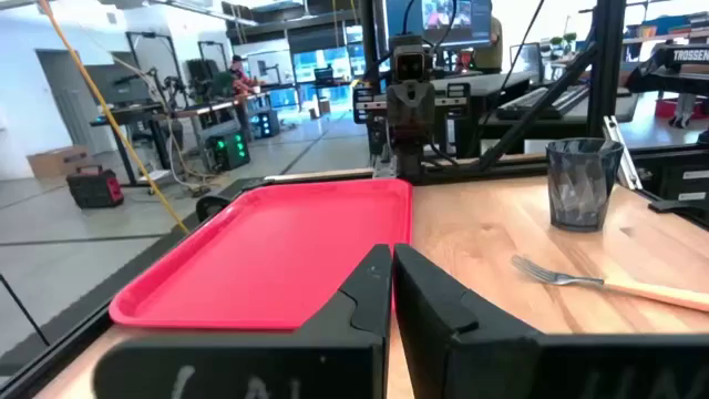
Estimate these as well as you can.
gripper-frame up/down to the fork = 5.6 inches down
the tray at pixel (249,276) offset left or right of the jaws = 6.2 inches to the left
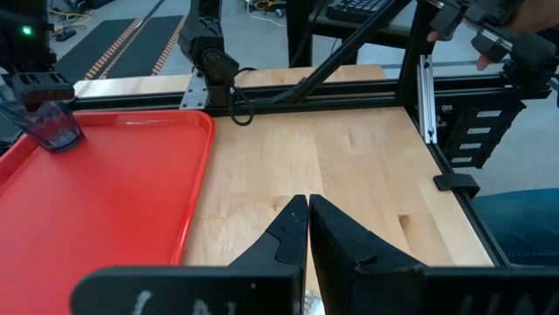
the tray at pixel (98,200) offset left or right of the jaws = 11.5 inches to the left
